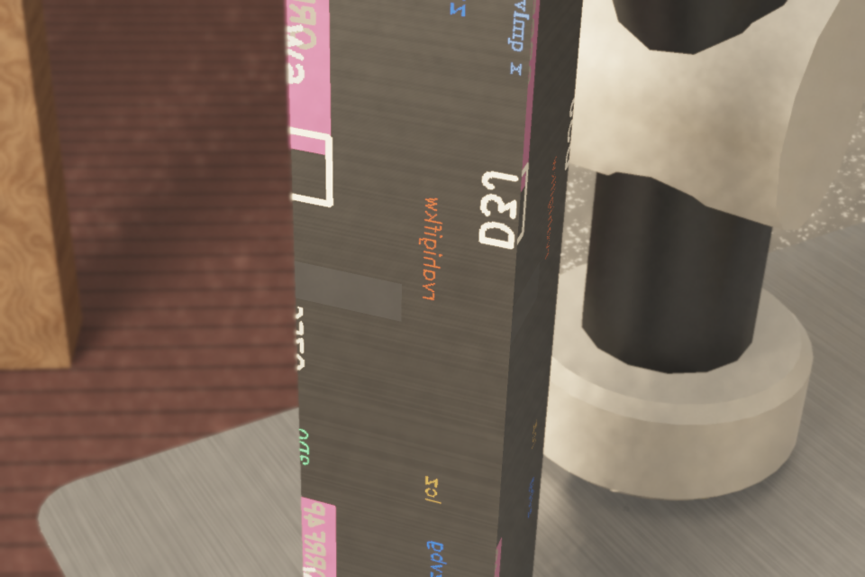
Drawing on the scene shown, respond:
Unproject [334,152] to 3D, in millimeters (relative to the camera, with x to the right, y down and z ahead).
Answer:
(-18, -25, 266)

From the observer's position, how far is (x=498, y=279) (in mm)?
267

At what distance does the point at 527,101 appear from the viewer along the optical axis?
247 mm

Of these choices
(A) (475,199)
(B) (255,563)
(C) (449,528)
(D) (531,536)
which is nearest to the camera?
(A) (475,199)

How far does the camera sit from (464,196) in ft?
0.856

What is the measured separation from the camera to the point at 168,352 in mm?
2003

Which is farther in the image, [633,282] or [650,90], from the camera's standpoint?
[633,282]

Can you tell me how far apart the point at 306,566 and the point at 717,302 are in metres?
0.143

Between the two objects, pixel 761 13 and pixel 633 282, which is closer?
pixel 761 13

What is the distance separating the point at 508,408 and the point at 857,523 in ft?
0.555

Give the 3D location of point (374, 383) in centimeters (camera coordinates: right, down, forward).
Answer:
(-1.2, 1.9, 29.1)

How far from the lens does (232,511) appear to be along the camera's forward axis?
0.405 metres

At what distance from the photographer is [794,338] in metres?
0.425

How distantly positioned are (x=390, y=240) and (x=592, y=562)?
15.6 centimetres

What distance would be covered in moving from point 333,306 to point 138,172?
2232 millimetres

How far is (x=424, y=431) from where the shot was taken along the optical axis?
293mm

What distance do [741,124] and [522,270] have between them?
104mm

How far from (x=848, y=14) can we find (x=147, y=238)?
199.0 centimetres

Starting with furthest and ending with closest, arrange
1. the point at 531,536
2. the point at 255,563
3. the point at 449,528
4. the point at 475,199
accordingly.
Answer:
the point at 255,563, the point at 531,536, the point at 449,528, the point at 475,199

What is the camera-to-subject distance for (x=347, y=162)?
0.266 m

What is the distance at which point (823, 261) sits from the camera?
0.532 metres

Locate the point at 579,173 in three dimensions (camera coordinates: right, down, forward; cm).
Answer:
(6.1, -4.7, 58.7)

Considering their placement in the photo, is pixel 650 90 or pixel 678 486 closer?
pixel 650 90
